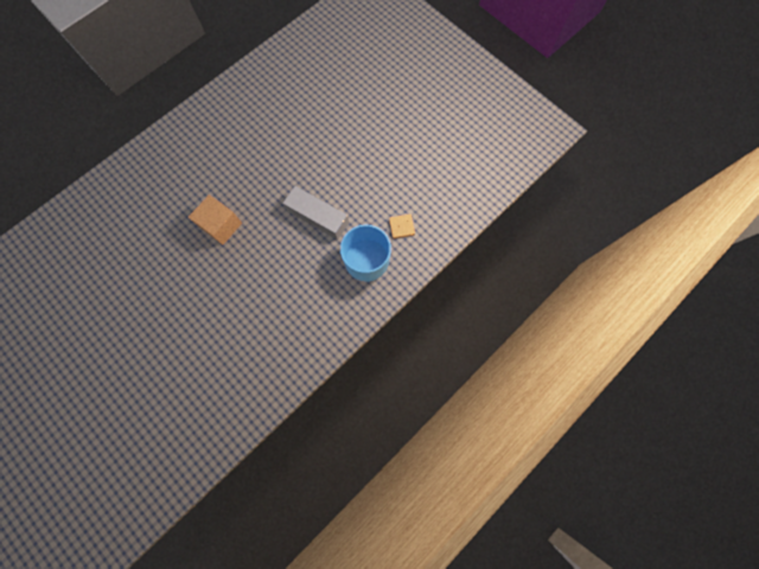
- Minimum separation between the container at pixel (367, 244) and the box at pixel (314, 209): 40 millimetres
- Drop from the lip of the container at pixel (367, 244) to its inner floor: 100 millimetres
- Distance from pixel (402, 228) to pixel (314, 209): 257 millimetres
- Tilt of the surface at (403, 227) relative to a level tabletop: 0°
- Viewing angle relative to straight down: 15°
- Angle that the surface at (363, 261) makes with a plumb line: 90°
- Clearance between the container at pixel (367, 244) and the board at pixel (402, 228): 35 millimetres
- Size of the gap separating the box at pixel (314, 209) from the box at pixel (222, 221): 136 millimetres
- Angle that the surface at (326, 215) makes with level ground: 0°
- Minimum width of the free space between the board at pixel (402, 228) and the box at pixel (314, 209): 119 millimetres
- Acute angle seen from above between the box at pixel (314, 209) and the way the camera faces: 58°
